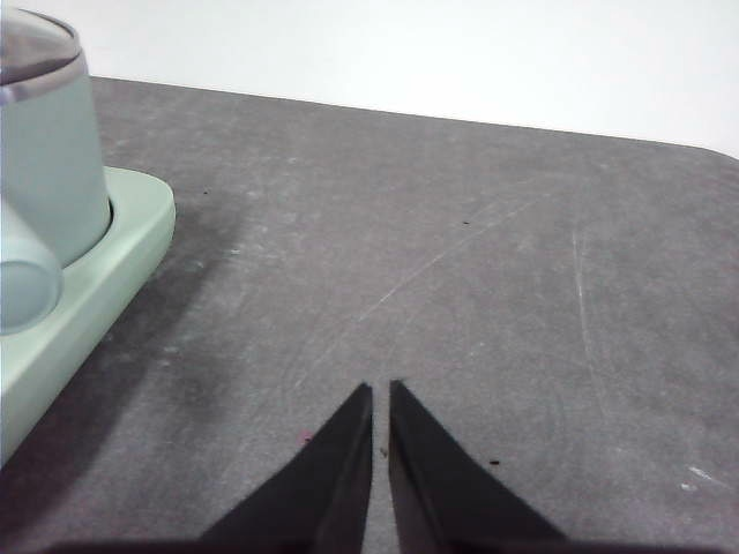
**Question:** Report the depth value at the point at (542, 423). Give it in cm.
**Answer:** Close to 27.1 cm.

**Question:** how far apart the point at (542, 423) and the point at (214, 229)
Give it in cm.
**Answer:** Roughly 26.9 cm in a straight line.

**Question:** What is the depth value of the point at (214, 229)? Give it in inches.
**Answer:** Its depth is about 15.6 in.

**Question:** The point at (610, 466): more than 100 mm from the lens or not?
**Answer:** Yes.

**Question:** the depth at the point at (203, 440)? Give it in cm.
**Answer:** 24.1 cm or so.

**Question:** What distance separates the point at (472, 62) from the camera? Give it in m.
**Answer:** It's about 0.635 m away.

